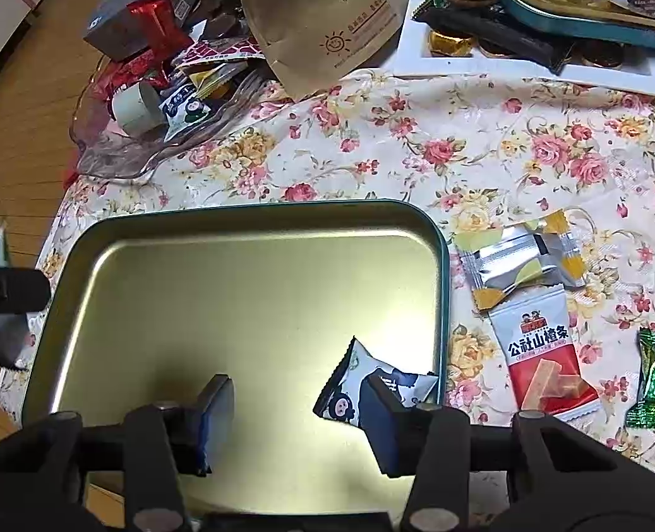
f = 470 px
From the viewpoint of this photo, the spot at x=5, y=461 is 64 mm away.
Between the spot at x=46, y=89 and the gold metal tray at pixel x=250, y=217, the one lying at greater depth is the spot at x=46, y=89.
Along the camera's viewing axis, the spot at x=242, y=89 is 369 mm out.
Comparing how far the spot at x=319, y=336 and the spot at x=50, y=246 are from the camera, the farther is the spot at x=50, y=246.
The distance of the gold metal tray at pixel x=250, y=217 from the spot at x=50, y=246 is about 241 mm.
